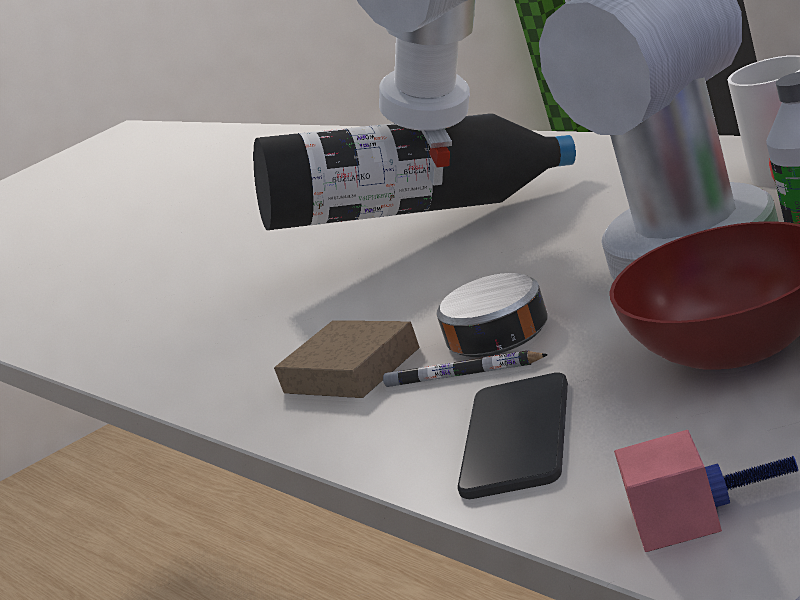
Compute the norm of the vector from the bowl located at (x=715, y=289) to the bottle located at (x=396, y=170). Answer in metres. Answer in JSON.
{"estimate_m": 0.383}

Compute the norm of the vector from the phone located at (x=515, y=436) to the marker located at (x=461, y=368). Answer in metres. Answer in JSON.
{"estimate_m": 0.135}

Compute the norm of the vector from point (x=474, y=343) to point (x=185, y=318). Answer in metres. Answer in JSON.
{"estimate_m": 0.407}

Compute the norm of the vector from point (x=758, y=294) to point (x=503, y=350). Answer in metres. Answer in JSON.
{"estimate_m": 0.200}

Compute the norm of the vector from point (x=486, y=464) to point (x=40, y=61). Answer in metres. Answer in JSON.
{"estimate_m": 2.584}

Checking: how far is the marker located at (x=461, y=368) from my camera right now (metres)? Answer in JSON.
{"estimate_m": 1.090}

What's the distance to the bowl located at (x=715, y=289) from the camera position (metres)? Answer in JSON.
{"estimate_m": 1.048}

